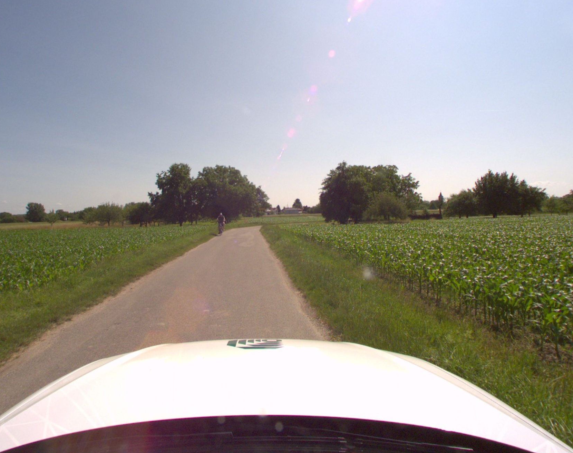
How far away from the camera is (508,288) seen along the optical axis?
6506mm

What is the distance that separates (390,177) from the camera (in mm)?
69555

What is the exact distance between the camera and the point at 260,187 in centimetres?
7115

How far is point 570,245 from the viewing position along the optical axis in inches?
590

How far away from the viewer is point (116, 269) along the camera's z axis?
26.4ft

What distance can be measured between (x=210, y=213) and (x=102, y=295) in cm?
5965

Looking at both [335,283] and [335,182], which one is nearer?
[335,283]

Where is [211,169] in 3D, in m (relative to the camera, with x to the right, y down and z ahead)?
(-16.27, -11.85, 69.20)

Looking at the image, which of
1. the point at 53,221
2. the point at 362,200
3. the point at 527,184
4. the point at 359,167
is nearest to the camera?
the point at 362,200

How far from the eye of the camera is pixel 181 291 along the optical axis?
22.2ft

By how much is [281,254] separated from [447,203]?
243 feet

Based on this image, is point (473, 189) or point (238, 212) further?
point (473, 189)

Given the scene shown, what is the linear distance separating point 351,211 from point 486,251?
41.1 m

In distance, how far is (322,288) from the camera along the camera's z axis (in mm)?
6416

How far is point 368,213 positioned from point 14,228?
65989 mm

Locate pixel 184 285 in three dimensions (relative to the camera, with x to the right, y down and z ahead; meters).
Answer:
(-2.33, 1.30, 7.39)

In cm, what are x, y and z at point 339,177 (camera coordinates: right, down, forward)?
(823, -787, 5499)

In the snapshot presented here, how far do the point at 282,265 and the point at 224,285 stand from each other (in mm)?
3124

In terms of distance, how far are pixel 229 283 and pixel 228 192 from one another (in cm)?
5704

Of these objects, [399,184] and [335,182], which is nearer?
[335,182]

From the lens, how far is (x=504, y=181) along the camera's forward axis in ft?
221

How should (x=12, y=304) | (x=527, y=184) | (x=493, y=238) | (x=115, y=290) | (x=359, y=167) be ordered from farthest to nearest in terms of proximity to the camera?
(x=527, y=184) → (x=359, y=167) → (x=493, y=238) → (x=115, y=290) → (x=12, y=304)

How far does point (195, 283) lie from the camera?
24.7 feet
